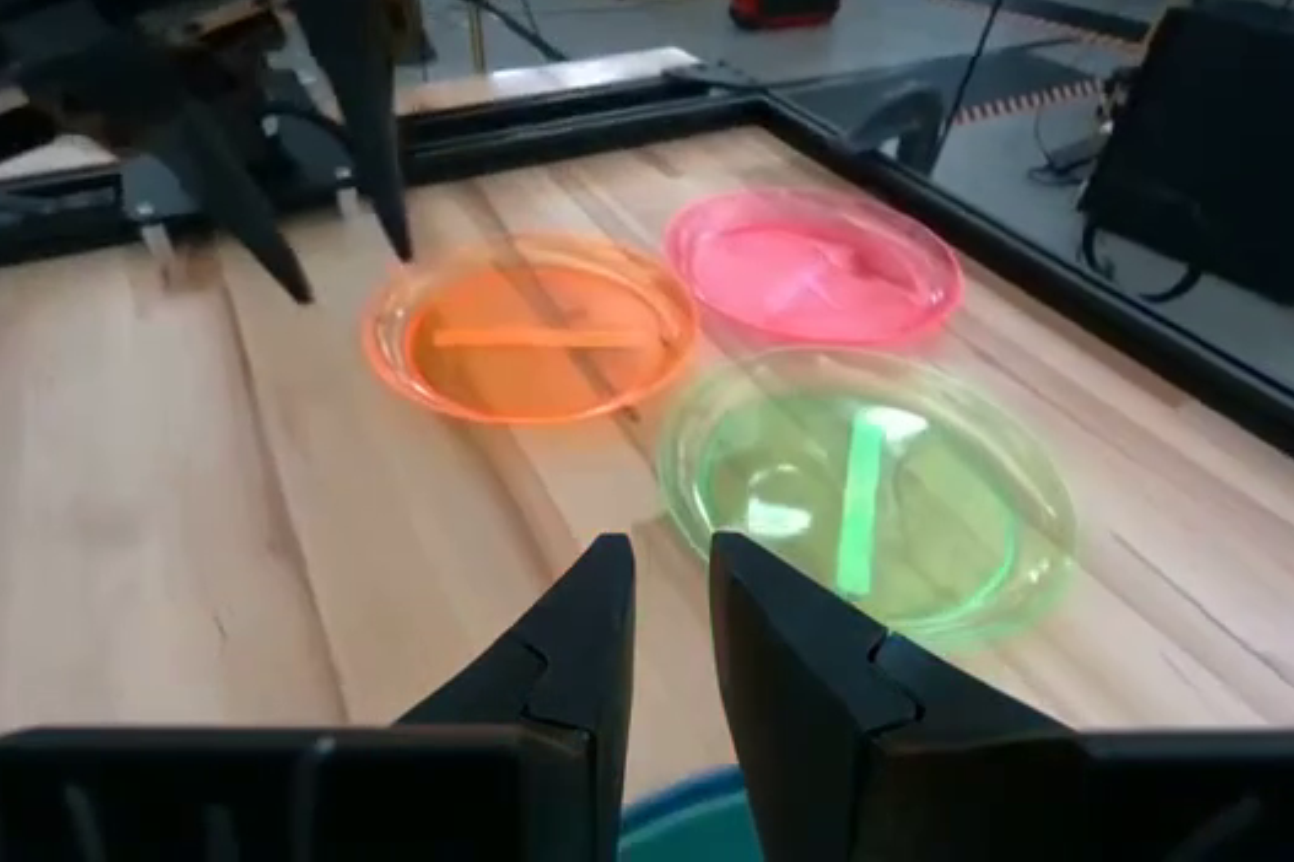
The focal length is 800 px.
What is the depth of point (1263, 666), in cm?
26.3
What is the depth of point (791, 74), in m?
2.968
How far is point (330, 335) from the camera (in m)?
0.384
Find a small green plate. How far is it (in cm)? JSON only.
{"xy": [838, 455], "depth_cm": 33.2}
